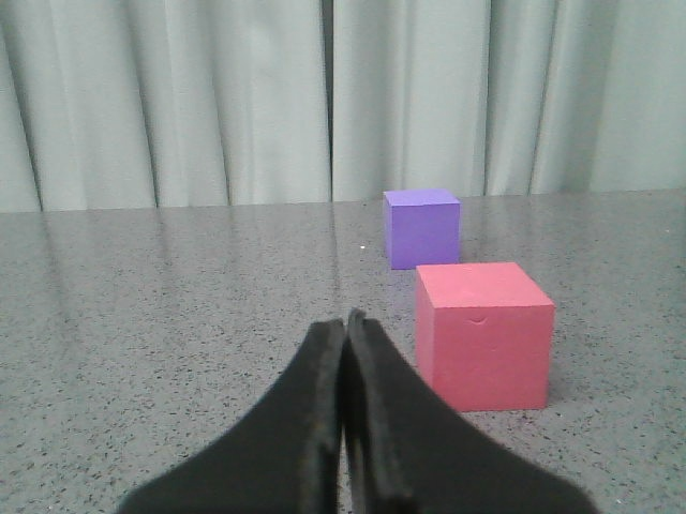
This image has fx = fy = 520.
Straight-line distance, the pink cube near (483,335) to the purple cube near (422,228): 20.7 centimeters.
